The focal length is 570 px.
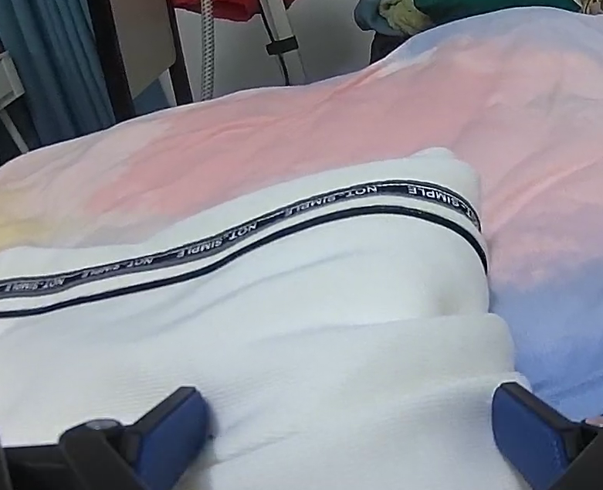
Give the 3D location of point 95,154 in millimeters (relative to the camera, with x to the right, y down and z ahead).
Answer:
(-217, -96, 573)

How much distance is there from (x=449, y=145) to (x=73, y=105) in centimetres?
183.8

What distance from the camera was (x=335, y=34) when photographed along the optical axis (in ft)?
5.52

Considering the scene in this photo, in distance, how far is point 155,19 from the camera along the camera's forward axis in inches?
48.29

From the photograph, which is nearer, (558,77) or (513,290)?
(513,290)

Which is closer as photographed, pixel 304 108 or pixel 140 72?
pixel 304 108

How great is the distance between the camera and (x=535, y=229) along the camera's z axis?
0.942 feet

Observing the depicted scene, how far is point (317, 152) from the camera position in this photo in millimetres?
454

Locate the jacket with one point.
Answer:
[199,322]

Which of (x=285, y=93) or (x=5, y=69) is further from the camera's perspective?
(x=5, y=69)

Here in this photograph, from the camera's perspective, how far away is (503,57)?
45.4 cm

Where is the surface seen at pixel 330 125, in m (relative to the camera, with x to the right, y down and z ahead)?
(0.024, -0.102, 0.486)

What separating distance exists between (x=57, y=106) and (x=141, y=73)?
0.97 meters

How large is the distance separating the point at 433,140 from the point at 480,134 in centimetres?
3.7

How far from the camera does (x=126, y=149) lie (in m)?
0.56

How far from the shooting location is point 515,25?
0.49m

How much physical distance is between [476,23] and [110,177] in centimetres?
38.4

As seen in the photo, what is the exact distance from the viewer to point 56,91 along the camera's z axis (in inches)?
74.88
